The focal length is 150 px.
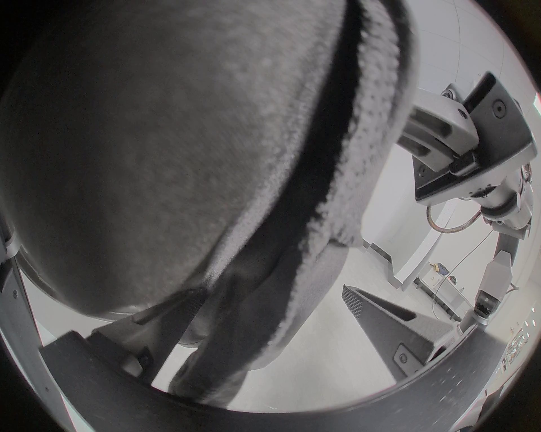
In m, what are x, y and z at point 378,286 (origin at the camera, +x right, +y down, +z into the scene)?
(1.045, 0.692, 1.113)

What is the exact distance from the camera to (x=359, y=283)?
1.05 meters

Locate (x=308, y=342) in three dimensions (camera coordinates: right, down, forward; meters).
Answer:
(0.162, 0.534, 0.477)

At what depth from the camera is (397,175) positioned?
5.657 feet

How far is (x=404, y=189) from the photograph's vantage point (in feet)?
5.52

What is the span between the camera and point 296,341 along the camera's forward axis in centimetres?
46.7

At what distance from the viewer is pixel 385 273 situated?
1451mm

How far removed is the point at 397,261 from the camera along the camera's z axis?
1.41 meters

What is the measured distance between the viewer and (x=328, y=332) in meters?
0.55

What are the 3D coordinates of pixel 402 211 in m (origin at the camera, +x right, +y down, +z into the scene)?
(2.014, -0.062, 1.746)

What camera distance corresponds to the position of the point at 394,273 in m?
1.27

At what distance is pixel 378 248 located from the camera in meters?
2.02

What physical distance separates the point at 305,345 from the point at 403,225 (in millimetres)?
2291
